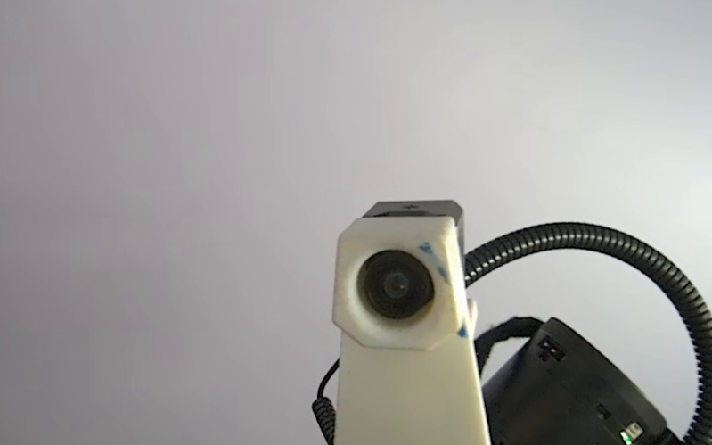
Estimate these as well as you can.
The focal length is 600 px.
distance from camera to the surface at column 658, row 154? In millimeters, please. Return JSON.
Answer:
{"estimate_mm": 657}
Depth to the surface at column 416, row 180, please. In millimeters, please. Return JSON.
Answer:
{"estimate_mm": 652}
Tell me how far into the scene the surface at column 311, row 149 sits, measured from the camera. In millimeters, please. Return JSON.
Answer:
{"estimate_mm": 650}
